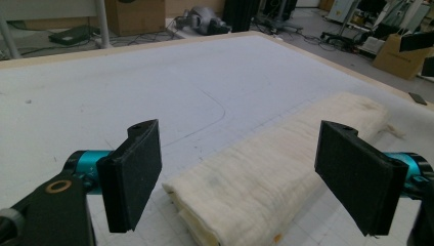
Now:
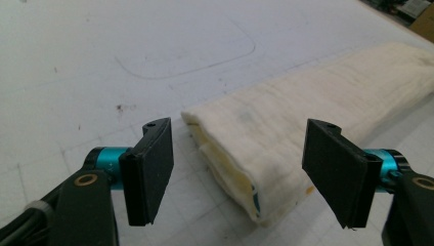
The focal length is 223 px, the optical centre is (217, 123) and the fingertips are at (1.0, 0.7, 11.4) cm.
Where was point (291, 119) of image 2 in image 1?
[251, 178]
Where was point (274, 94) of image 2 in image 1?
[238, 157]
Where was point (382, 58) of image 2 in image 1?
[332, 109]
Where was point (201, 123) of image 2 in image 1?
[176, 193]
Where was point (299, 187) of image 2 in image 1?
[262, 237]
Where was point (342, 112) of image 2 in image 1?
[296, 164]
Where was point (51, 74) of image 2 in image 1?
[51, 163]
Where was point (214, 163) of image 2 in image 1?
[190, 226]
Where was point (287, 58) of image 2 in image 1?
[253, 119]
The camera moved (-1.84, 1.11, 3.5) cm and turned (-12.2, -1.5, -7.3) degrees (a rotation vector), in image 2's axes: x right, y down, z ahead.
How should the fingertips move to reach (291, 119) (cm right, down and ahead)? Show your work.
Same point in image 1: (251, 178)
Lens distortion: small
With the camera's turn undone = (251, 178) rotated by (12.2, 1.5, 7.3) degrees = (252, 134)
Disparity in x = 252 − 291 = -39 px
Pixels from centre = 252 − 217 = 35 px
Depth = (focal length × move right − pixels from centre × move ahead) / disparity = (223 × (-1.84) − 35 × 3.5) / (-39) = (-410.32 − 122.5) / (-39) = -532.82 / (-39) = 13.7 cm
Right of the camera = (x − centre x) × depth / focal length = (291 − 217) × 13.7 / 223 = 4.5 cm
Down from the camera = (y − centre y) × depth / focal length = (119 − 123) × 13.7 / 223 = -0.2 cm
Offset = (right, down, depth) − fingertips = (4.5, -0.2, 13.7) − (1.0, 0.7, 11.4) = (3.5, -0.9, 2.3) cm
Between the fingers? no
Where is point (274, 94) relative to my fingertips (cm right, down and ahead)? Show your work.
Same point in image 1: (238, 157)
Lens distortion: small
With the camera's turn undone = (238, 157) rotated by (12.2, 1.5, 7.3) degrees = (242, 112)
Disparity in x = 242 − 274 = -32 px
Pixels from centre = 242 − 217 = 25 px
Depth = (focal length × move right − pixels from centre × move ahead) / disparity = (223 × (-1.84) − 25 × 3.5) / (-32) = (-410.32 − 87.5) / (-32) = -497.82 / (-32) = 15.6 cm
Right of the camera = (x − centre x) × depth / focal length = (274 − 217) × 15.6 / 223 = 4.0 cm
Down from the camera = (y − centre y) × depth / focal length = (94 − 123) × 15.6 / 223 = -2.0 cm
Offset = (right, down, depth) − fingertips = (4.0, -2.0, 15.6) − (1.0, 0.7, 11.4) = (3.0, -2.7, 4.2) cm
Between the fingers? no
